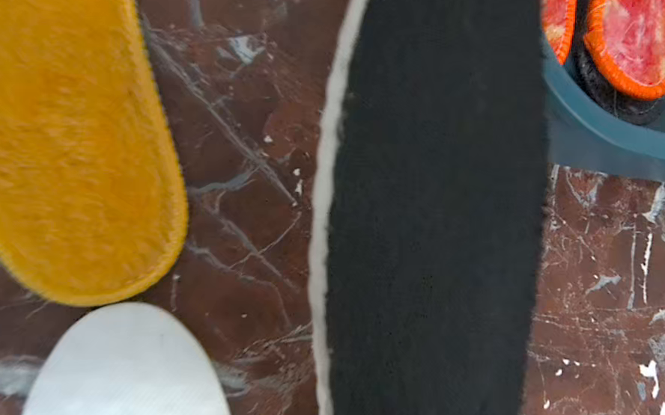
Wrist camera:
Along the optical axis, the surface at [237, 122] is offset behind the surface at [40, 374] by 0.034 m.
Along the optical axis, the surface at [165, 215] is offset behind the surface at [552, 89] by 0.027 m.
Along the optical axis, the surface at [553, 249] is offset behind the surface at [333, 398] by 0.141 m.
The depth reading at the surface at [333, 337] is 0.084 m.
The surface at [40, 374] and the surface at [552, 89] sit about 0.173 m from each other.
